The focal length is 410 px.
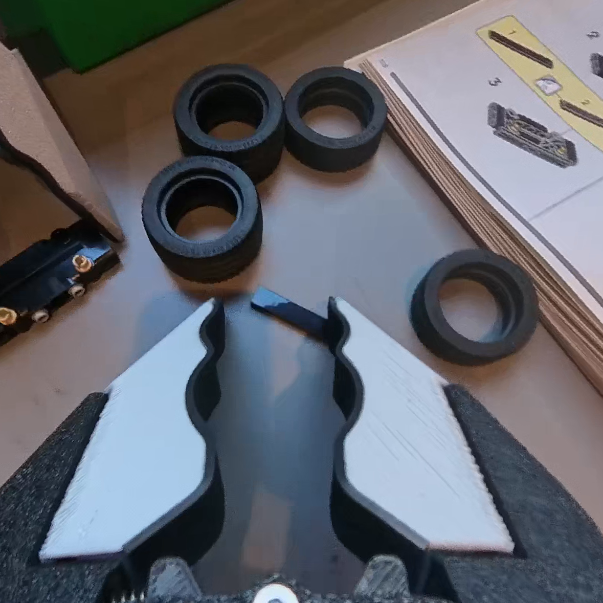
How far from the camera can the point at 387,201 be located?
18.3 cm

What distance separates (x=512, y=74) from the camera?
0.642ft

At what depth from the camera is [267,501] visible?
13.6cm

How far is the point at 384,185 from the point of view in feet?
0.609

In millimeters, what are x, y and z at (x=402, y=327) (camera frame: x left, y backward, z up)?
(-38, -163, -11)

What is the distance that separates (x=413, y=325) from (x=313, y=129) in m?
0.098

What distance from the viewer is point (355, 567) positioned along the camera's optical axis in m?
0.130

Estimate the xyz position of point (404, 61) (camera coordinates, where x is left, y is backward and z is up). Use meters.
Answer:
(-0.043, -0.193, 0.101)

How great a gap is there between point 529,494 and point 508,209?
12.1 cm

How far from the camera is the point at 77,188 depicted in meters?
0.146

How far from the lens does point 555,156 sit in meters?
0.177

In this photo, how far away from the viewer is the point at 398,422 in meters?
0.085

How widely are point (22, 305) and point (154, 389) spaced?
0.303ft

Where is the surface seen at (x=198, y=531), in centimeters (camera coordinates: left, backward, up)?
(1.8, -6.6, -4.0)

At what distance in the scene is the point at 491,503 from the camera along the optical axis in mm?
68
